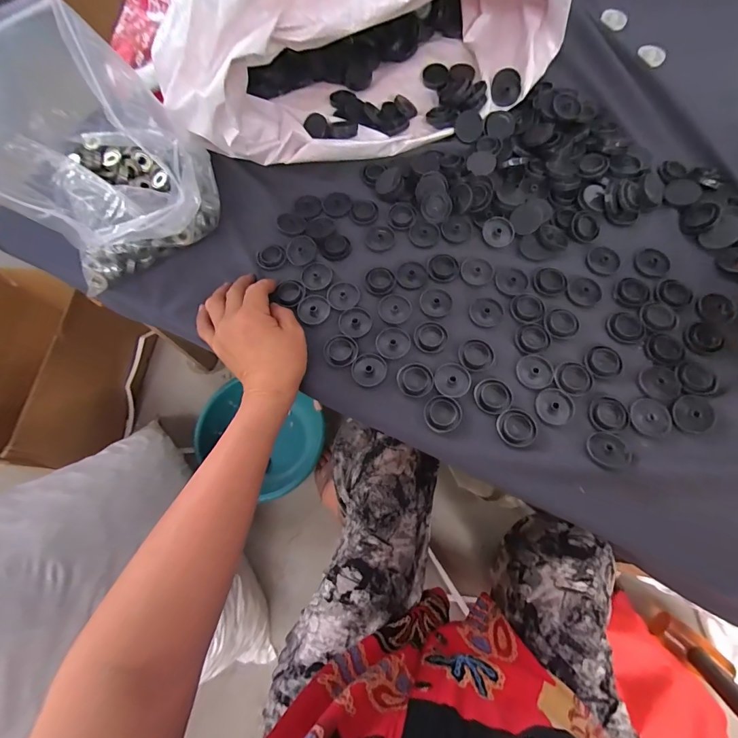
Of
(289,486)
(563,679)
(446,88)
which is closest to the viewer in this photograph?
(563,679)

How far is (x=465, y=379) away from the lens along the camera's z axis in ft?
1.21

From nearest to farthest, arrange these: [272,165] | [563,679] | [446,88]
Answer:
1. [563,679]
2. [272,165]
3. [446,88]

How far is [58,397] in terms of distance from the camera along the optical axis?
740mm

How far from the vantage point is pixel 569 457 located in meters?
0.34

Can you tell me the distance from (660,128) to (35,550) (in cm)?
90.0

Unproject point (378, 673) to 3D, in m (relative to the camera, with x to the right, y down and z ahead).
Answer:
(0.008, 0.251, 0.321)

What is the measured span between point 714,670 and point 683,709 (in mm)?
88

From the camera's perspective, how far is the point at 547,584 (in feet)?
1.27

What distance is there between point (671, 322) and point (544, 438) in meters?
0.18

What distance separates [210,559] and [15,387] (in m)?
0.85

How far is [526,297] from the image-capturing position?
0.39 meters

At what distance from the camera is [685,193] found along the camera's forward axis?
42.2 centimetres

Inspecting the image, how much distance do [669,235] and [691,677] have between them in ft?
2.33

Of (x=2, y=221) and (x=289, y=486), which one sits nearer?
(x=2, y=221)

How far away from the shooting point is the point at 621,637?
0.61m

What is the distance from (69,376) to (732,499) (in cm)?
98.5

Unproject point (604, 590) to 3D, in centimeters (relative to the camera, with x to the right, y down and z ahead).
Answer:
(23.1, 21.8, 38.1)

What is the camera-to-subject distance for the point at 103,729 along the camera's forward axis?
0.21m

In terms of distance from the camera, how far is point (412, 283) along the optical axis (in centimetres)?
41.2

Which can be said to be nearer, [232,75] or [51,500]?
[232,75]

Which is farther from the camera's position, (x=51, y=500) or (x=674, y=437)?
(x=51, y=500)

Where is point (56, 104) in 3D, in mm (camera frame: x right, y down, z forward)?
(-325, -275, 404)
